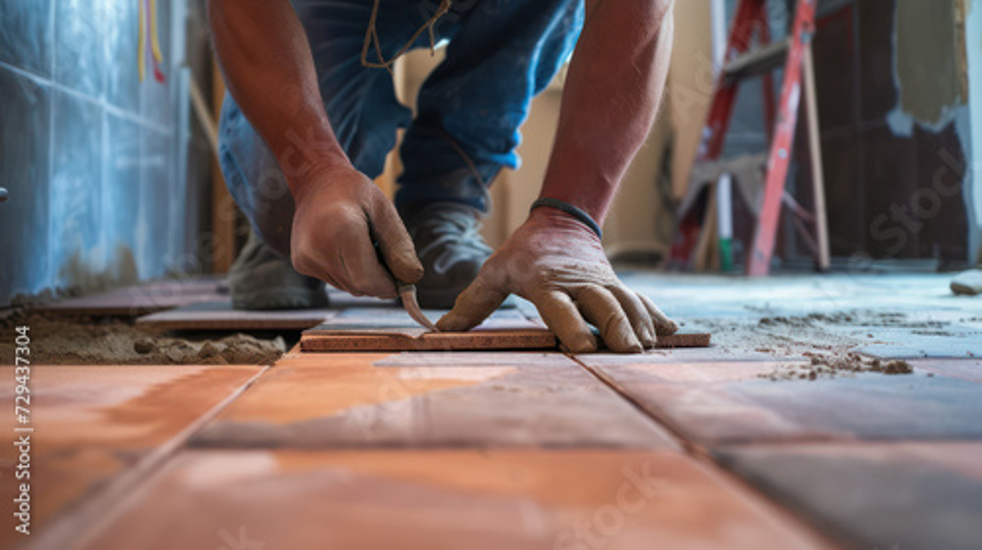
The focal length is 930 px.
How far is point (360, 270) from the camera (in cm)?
75.3
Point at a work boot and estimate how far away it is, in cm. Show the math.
Position in the image: (446, 250)
Opposite edges: (442, 307), (450, 203)
Size in pixels = √((450 − 442)² + (307 − 203)²) = 104 px
Physical size ≈ 12.8 cm
Depth = focal length × physical size ÷ size in pixels = 930 × 12.8 ÷ 104 = 114.5 cm
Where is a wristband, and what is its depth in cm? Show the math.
Position in the image: (568, 211)
Opposite edges: (539, 199), (600, 226)
Size in pixels = √((600 − 539)² + (226 − 199)²) = 67 px
Physical size ≈ 6.1 cm
Depth = focal length × physical size ÷ size in pixels = 930 × 6.1 ÷ 67 = 84.7 cm
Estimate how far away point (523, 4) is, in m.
1.165
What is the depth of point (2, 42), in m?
1.055
